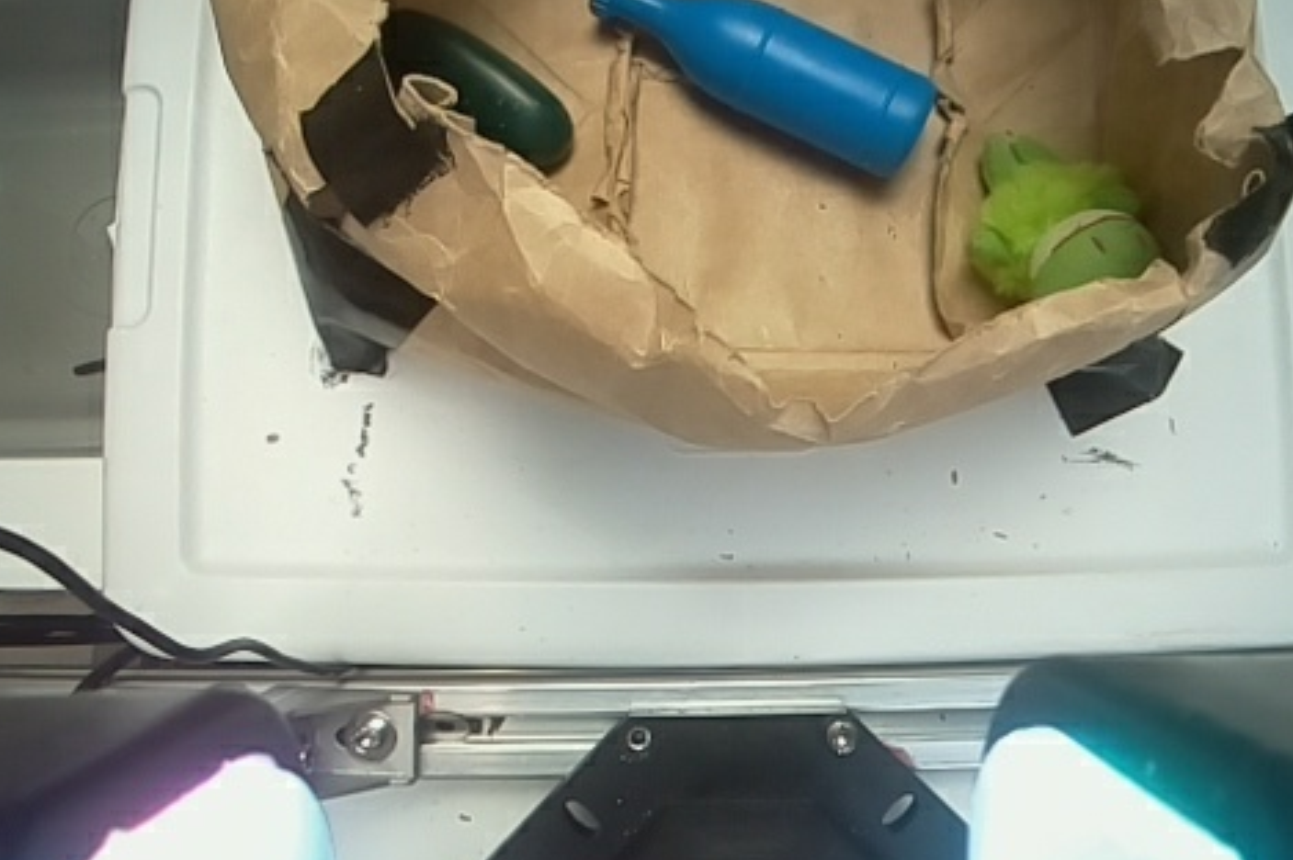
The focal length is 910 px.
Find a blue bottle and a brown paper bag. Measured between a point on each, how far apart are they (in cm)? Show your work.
Blue bottle: at (776, 67), depth ≈ 27.6 cm
Brown paper bag: at (701, 277), depth ≈ 29.7 cm
Difference across the image ≈ 6.5 cm
Depth difference = 29.7 − 27.6 = 2.1 cm
Distance = √(difference across the image² + depth difference²) = √(6.5² + 2.1²) = 6.8 cm
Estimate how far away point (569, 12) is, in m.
0.30
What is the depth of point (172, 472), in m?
0.30
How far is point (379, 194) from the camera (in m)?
0.18
